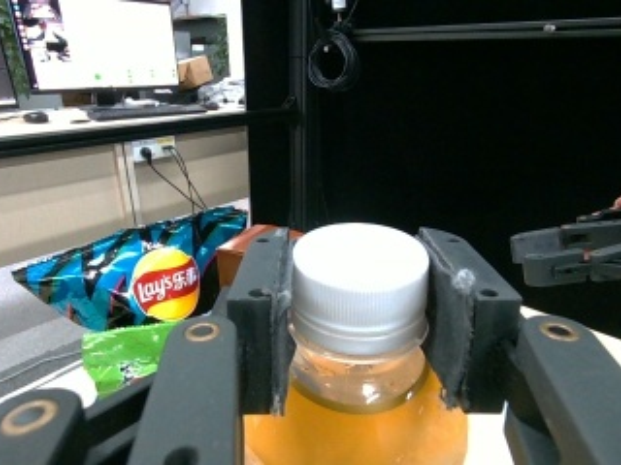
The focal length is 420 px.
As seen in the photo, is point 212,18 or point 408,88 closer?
point 408,88

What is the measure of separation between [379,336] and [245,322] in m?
0.024

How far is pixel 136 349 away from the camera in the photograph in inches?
10.88

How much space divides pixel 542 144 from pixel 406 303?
46.43 inches

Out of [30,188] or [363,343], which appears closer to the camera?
[363,343]

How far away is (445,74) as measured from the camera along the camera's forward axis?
1181mm

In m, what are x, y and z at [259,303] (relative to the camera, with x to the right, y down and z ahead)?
(-0.009, 0.012, 0.073)

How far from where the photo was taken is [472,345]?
2.87 inches

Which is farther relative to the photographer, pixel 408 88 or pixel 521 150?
pixel 408 88

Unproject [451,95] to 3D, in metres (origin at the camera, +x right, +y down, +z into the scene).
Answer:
(0.401, -0.389, 1.186)

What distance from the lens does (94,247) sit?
0.316 metres

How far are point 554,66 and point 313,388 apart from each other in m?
1.185

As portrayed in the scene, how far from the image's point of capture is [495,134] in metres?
1.139

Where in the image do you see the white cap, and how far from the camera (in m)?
(359,281), 0.074 m

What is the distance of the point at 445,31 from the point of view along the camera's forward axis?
1122mm

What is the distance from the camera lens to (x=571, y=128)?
3.352 ft

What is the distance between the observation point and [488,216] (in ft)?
3.987

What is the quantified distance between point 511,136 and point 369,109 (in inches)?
17.78
